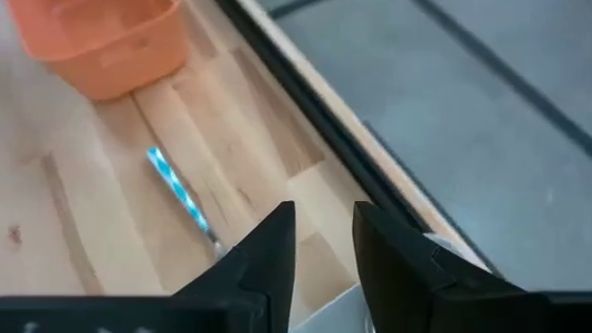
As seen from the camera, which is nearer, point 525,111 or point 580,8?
point 525,111

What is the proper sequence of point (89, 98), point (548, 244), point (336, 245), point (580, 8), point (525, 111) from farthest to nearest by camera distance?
point (580, 8) > point (525, 111) > point (548, 244) > point (89, 98) > point (336, 245)

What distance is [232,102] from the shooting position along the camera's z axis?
37.1 centimetres

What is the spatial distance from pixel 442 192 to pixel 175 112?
3.502ft

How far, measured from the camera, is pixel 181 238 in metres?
0.308

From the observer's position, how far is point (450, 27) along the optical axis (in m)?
1.580

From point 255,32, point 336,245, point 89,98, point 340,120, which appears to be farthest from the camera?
point 255,32

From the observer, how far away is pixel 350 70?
4.829 ft

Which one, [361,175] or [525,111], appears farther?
[525,111]

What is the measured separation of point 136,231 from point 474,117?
134.6 cm

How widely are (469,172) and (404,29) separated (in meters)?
0.710

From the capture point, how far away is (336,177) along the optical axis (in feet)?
1.081

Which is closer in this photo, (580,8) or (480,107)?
(480,107)

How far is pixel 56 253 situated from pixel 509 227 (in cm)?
124.7

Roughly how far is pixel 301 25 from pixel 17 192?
1.453m

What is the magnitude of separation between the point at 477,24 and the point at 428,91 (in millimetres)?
469

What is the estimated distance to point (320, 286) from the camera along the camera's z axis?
0.943 ft

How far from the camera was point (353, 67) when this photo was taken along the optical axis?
4.858ft

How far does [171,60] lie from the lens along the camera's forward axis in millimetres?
367

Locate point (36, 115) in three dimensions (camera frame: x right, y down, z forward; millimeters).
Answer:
(-267, -52, 370)

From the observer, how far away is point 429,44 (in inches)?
60.32

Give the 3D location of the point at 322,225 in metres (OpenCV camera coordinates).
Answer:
(0.022, 0.049, 0.310)

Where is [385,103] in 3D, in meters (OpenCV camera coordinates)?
(0.347, -0.244, 1.396)
